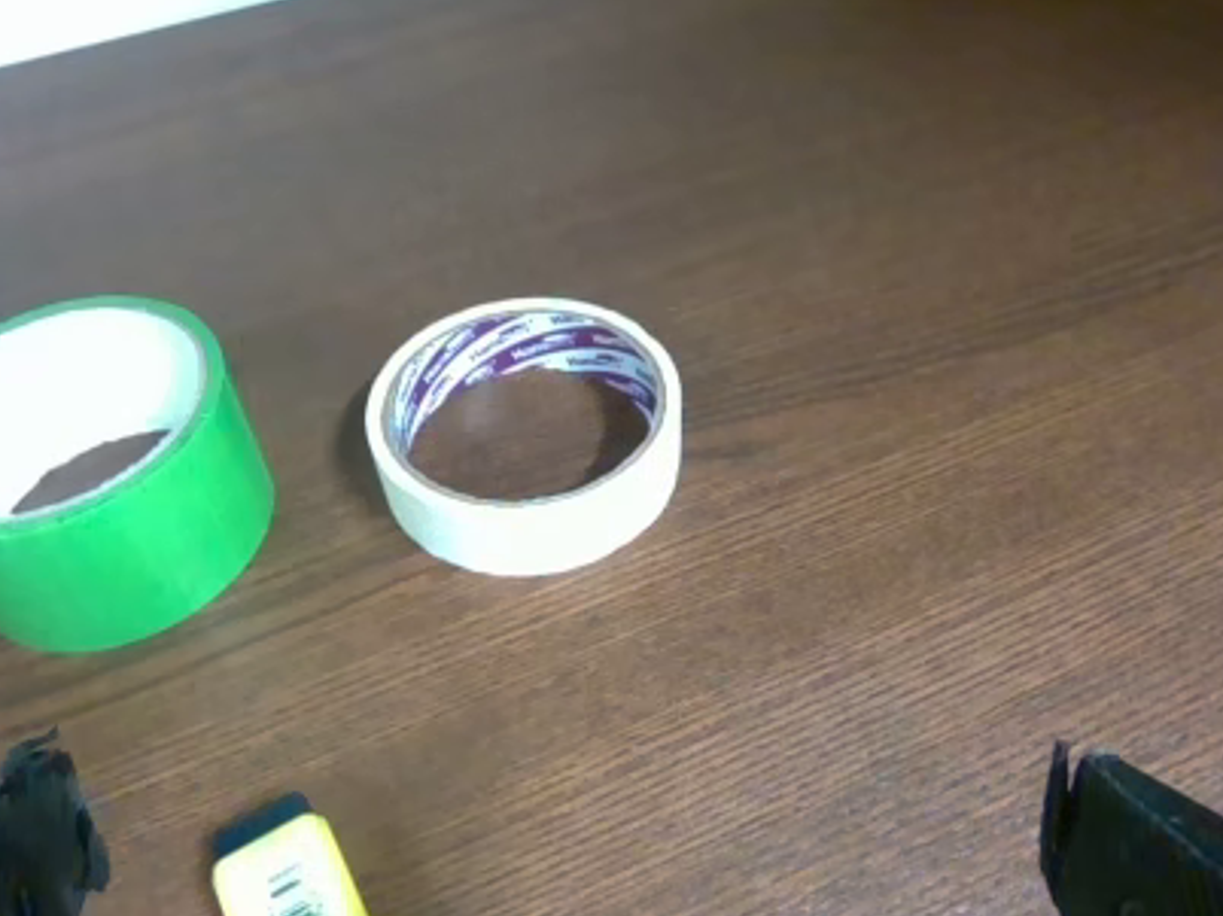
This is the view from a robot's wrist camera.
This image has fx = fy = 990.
> If the image were rotated 90 degrees counterclockwise, would the green tape roll at (86,570) be below or above the white tape roll at (512,336)?
below
> If the white tape roll at (512,336) got shoved away from the green tape roll at (86,570), would it move to the right from the camera's view?
yes
